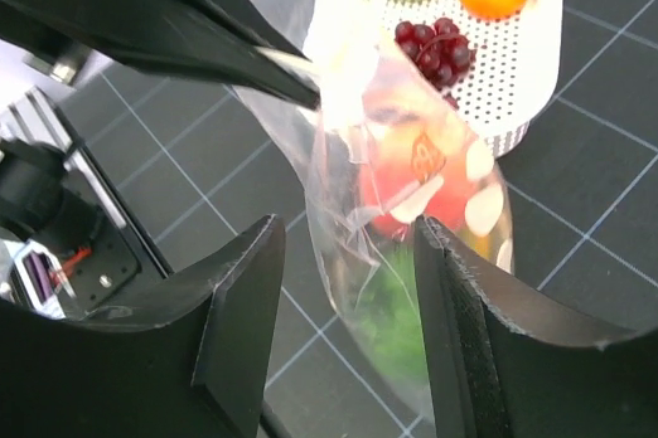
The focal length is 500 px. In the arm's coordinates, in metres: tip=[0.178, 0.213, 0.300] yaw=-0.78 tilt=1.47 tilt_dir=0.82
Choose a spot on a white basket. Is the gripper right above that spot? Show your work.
White basket: at (509, 83)
Where the gripper would land: (451, 395)
Error right in the image: about 0.092 m
Error up in the image: about 0.294 m
Image right, in the arm's axes = (cos(yaw), sin(yaw)) = (cos(-0.78), sin(-0.78)) = (0.711, -0.703)
Image up, in the arm's axes = (-sin(yaw), cos(yaw)) = (0.703, 0.711)
Move = error right * image right + error up * image up = 0.092 * (0.711, -0.703) + 0.294 * (0.703, 0.711) = (0.272, 0.144) m
Target = tip + move = (0.178, 0.213) + (0.272, 0.144) = (0.450, 0.357) m
Length of the move = sqrt(0.272^2 + 0.144^2) = 0.308 m
Lined up (within 0.02 m)? 0.308 >= 0.02, so no
